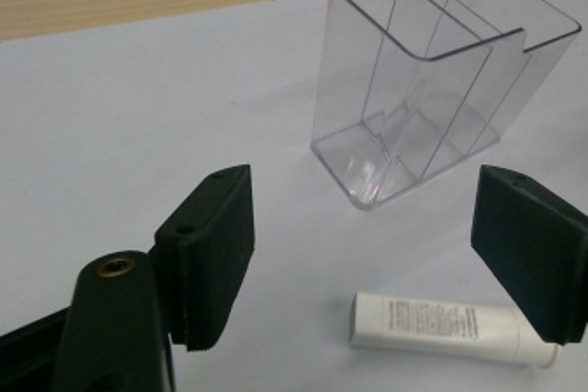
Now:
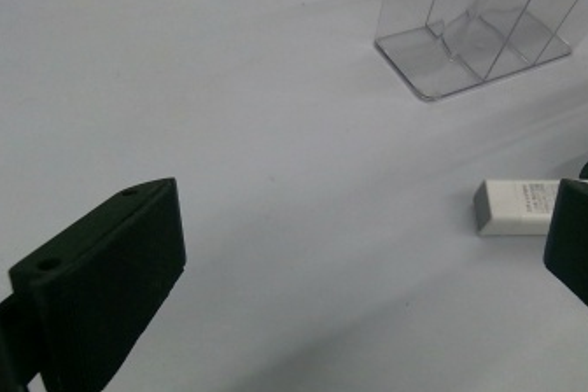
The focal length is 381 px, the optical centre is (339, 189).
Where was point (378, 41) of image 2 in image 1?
[315, 144]
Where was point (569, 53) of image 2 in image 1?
[498, 140]
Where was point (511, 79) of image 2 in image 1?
[447, 176]
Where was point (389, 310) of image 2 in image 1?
out of view
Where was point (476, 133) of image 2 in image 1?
[410, 241]
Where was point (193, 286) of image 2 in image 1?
out of view
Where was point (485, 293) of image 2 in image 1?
out of view
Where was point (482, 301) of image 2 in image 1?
out of view
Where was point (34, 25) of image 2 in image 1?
out of view
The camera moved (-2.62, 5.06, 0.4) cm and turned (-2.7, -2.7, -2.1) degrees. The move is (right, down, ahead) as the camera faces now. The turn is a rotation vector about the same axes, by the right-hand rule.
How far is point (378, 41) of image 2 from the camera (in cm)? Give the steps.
In image 1: (315, 144)
Lens distortion: small
With the camera's turn undone = (315, 144) rotated by (2.7, 2.7, 2.1) degrees = (335, 125)
Parallax in y = 125 − 41 = 84 px
Pixels from centre = 125 − 189 = -64 px
Depth = (focal length × move down − pixels from centre × move ahead) ÷ parallax = (381 × 5.06 − (-64) × 0.4) ÷ 84 = (1927.86 − (-25.6)) ÷ 84 = 1953.46 ÷ 84 = 23.3 cm
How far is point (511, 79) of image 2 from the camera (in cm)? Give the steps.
In image 1: (447, 176)
Lens distortion: small
With the camera's turn undone = (447, 176) rotated by (2.7, 2.7, 2.1) degrees = (468, 162)
Parallax in y = 162 − 79 = 83 px
Pixels from centre = 162 − 189 = -27 px
Depth = (focal length × move down − pixels from centre × move ahead) ÷ parallax = (381 × 5.06 − (-27) × 0.4) ÷ 83 = (1927.86 − (-10.8)) ÷ 83 = 1938.66 ÷ 83 = 23.4 cm
